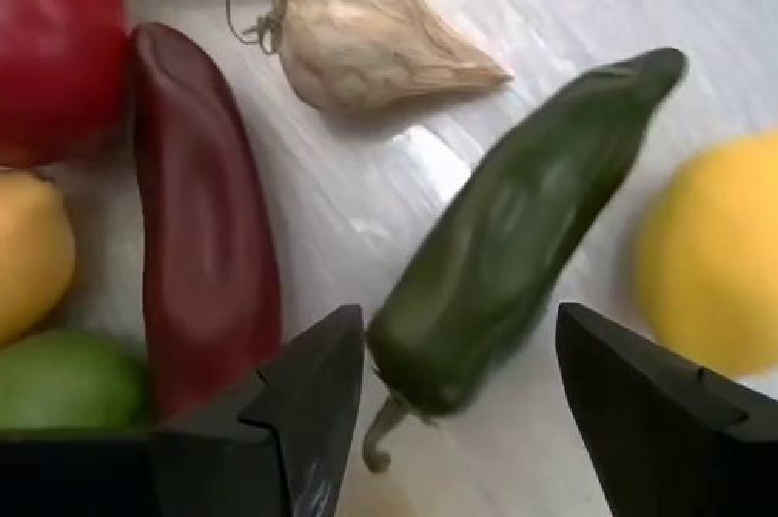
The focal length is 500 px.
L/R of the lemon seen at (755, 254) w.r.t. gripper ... right
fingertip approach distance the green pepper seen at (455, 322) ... 2.1 centimeters
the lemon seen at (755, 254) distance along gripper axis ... 1.8 centimeters
